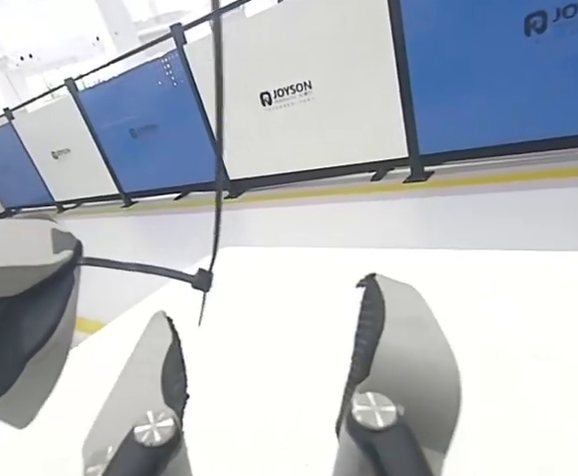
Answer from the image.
Of the surface at column 8, row 10 and the surface at column 489, row 339, nearest the camera position is the surface at column 489, row 339.
Of the surface at column 88, row 396 and the surface at column 198, row 413, nearest the camera position is the surface at column 198, row 413.
Measured from the camera, the surface at column 328, row 429 is 311 mm away.
The surface at column 45, row 55 lies at roughly 5276 mm from the camera.
From where the picture was taken, the surface at column 258, row 449 is about 313 mm away.
Between the surface at column 45, row 55 and the surface at column 328, row 429, the distance is 5992 mm.
